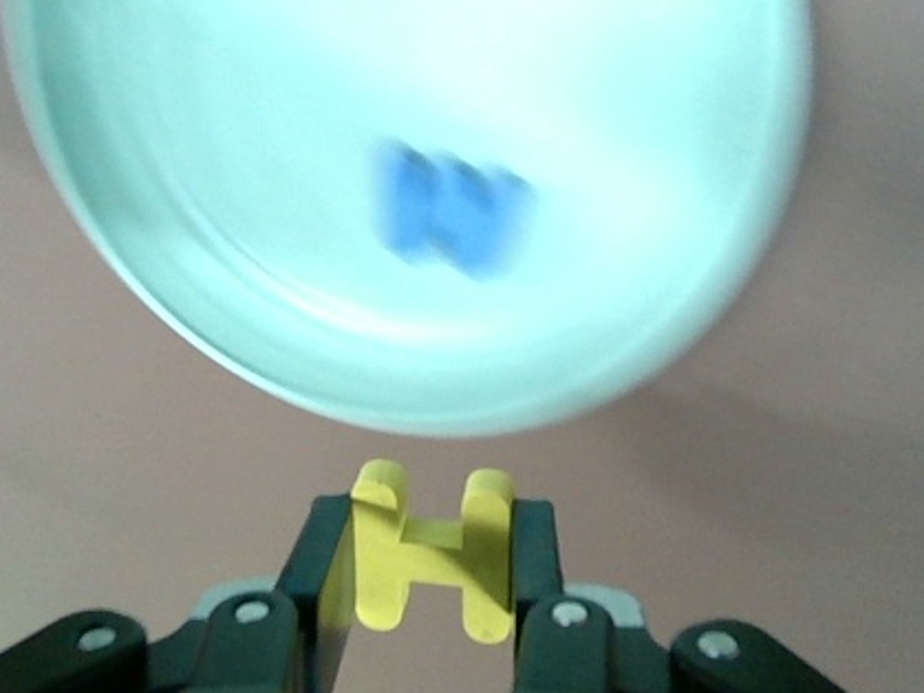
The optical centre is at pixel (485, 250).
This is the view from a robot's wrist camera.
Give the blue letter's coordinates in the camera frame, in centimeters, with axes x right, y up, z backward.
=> (-0.9, 1.2, -23.6)
